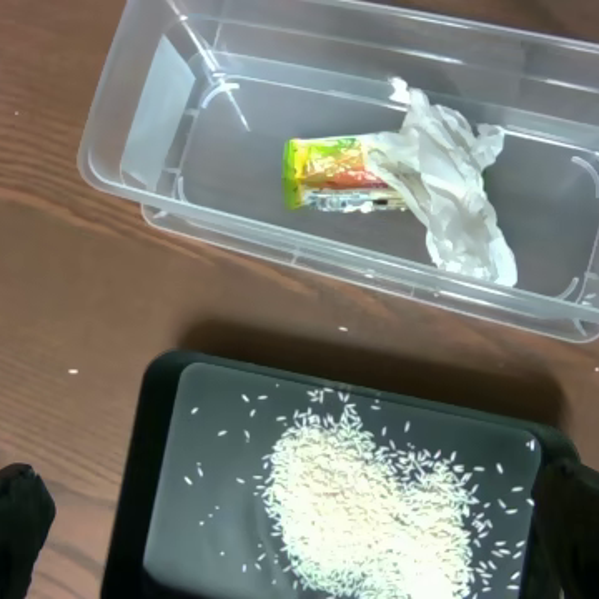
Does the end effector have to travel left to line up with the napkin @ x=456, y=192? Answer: No.
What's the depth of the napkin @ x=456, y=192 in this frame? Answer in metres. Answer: Approximately 0.319 metres.
